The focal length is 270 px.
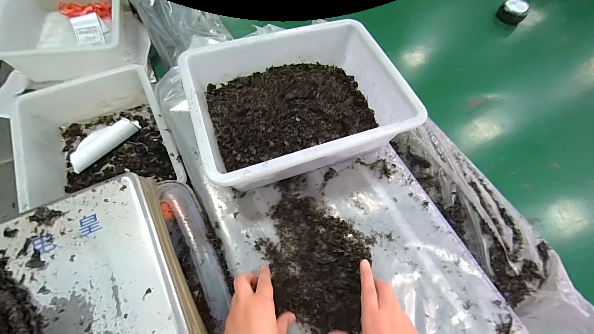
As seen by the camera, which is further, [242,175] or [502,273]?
[502,273]

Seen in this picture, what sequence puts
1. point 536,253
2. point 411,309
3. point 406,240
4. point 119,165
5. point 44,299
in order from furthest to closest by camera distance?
point 119,165, point 536,253, point 406,240, point 411,309, point 44,299

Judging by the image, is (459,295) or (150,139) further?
(150,139)

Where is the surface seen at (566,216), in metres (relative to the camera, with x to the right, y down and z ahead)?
(1.333, 0.247, 1.337)

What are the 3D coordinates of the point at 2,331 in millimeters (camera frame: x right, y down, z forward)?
(-275, 154, 253)

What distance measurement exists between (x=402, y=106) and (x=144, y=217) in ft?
1.438

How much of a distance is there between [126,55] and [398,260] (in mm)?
918

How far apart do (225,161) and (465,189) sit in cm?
46.4

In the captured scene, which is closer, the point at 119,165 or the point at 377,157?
the point at 377,157

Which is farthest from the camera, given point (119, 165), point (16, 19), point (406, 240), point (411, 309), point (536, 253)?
point (16, 19)

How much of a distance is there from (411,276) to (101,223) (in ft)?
1.473

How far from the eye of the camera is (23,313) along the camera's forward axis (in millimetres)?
278

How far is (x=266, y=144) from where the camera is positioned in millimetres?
451

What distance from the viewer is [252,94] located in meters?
0.499

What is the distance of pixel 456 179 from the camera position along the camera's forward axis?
0.544m

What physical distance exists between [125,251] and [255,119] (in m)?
0.265

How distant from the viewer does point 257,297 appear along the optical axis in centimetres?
34.3

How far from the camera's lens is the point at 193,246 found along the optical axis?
1.436 ft

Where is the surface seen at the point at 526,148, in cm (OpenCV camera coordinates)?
(121.9, -10.0, 143.5)

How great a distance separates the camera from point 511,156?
1.509 meters

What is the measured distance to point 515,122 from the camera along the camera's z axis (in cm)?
182.3

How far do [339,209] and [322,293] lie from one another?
139 mm

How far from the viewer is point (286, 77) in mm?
528
